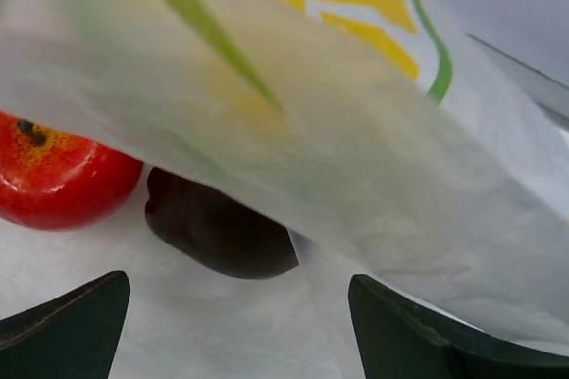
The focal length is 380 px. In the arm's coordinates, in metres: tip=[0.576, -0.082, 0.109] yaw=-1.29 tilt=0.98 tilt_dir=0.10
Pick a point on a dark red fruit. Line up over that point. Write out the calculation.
Dark red fruit: pixel (218, 226)
Spot straight below the gripper: (209, 275)
Offset right in the image: about -0.001 m
Offset up in the image: about 0.024 m
Image right, in the arm's axes = (cos(yaw), sin(yaw)) = (cos(-1.29), sin(-1.29)) = (0.277, -0.961)
Image up, in the arm's axes = (-sin(yaw), cos(yaw)) = (0.961, 0.277)
Move = offset right * image right + offset up * image up = -0.001 * (0.277, -0.961) + 0.024 * (0.961, 0.277) = (0.023, 0.008) m
Target = tip + move = (0.576, -0.082) + (0.023, 0.008) = (0.599, -0.074) m
Length of the move = sqrt(0.023^2 + 0.008^2) = 0.024 m
Lined up already (within 0.02 m)? 0.024 >= 0.02, so no
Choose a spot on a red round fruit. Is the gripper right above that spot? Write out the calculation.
Red round fruit: pixel (36, 167)
Spot straight below the gripper: (209, 275)
Offset right in the image: about -0.080 m
Offset up in the image: about 0.046 m
Image right, in the arm's axes = (cos(yaw), sin(yaw)) = (cos(-1.29), sin(-1.29)) = (0.277, -0.961)
Image up, in the arm's axes = (-sin(yaw), cos(yaw)) = (0.961, 0.277)
Move = offset right * image right + offset up * image up = -0.080 * (0.277, -0.961) + 0.046 * (0.961, 0.277) = (0.022, 0.090) m
Target = tip + move = (0.576, -0.082) + (0.022, 0.090) = (0.598, 0.008) m
Length of the move = sqrt(0.022^2 + 0.090^2) = 0.093 m
Lined up (within 0.02 m)? 0.093 >= 0.02, so no
